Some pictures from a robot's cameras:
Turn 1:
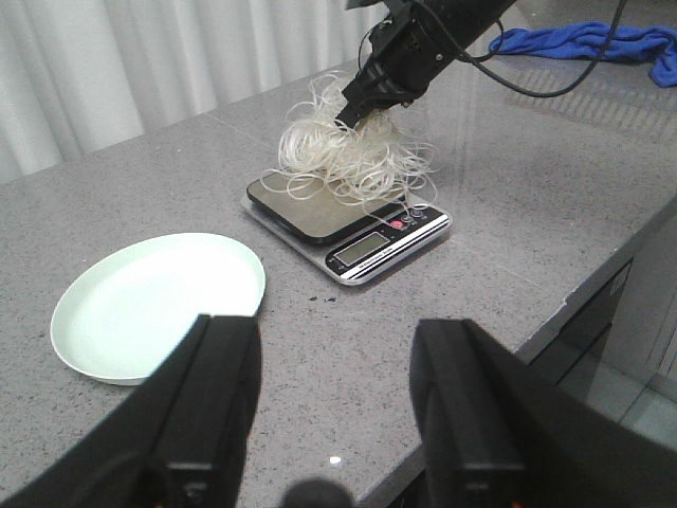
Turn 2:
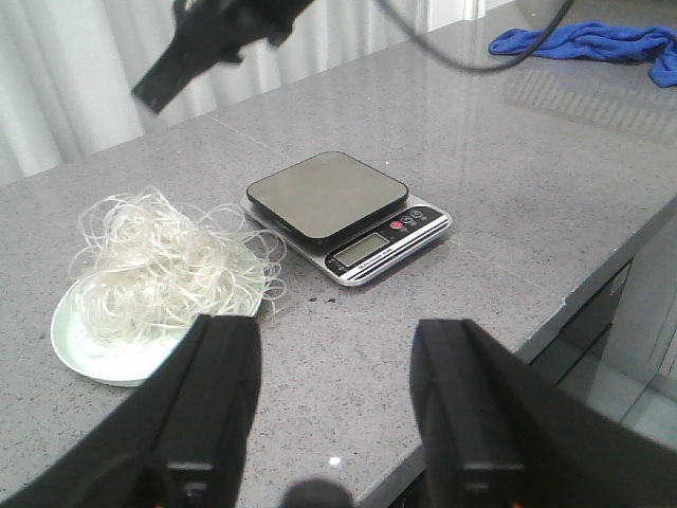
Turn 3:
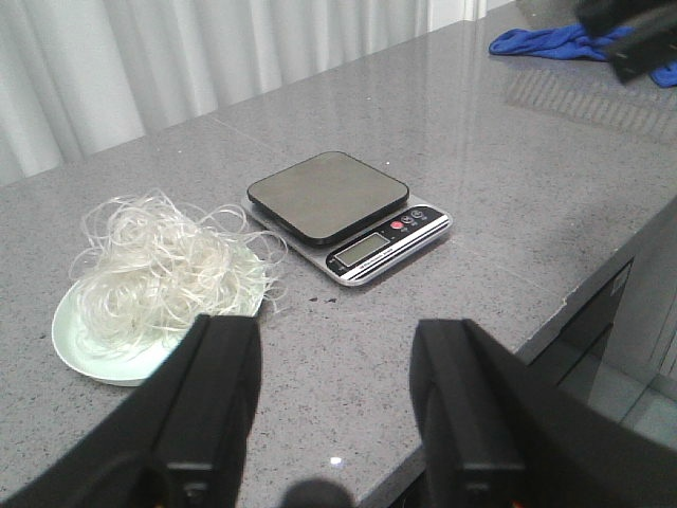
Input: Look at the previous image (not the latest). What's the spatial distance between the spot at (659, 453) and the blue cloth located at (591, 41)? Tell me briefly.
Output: Around 101.9 centimetres, point to point.
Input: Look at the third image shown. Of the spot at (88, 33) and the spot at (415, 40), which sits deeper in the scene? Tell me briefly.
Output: The spot at (415, 40) is further away.
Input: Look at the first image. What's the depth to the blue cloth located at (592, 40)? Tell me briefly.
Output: About 92.6 centimetres.
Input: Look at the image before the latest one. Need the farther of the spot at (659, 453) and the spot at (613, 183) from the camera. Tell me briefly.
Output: The spot at (613, 183) sits farther back.
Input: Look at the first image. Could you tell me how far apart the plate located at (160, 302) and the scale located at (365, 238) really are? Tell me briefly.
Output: approx 19.9 centimetres
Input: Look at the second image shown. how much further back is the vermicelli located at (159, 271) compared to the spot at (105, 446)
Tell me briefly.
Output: By about 35.3 centimetres.
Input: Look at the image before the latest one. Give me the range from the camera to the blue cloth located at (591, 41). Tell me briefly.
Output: It's about 92.7 centimetres away.
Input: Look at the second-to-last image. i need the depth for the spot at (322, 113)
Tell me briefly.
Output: About 83.0 centimetres.
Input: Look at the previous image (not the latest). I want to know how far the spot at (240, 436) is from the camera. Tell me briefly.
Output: The camera is 9.4 centimetres from the spot at (240, 436).
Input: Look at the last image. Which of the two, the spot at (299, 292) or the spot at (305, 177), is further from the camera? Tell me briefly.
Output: the spot at (305, 177)
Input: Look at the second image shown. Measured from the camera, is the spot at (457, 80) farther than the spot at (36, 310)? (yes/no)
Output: yes
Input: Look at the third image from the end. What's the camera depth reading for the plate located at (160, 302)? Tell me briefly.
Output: About 47.5 centimetres from the camera.
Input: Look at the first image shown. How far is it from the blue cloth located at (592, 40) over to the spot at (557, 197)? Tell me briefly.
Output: ~50.3 centimetres
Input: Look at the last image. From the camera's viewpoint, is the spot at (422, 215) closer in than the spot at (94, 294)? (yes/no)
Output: no
